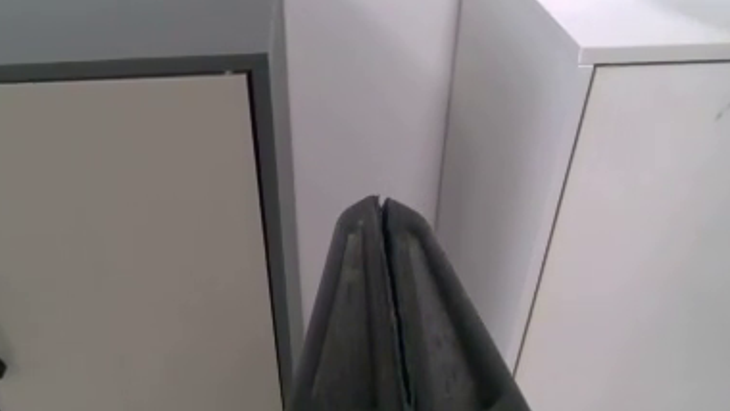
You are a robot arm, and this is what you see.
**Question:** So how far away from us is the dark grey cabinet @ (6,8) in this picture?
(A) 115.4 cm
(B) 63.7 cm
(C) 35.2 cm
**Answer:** (C)

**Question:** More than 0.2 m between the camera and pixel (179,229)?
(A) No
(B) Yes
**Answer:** (B)

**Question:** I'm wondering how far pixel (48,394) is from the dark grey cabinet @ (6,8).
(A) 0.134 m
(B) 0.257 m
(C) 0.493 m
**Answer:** (B)

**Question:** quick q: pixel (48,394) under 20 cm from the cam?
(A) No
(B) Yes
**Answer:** (A)

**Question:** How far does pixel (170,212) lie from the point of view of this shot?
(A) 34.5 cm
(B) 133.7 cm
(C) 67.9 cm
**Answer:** (A)

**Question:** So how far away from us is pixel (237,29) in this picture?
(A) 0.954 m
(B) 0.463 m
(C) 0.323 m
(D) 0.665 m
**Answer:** (C)

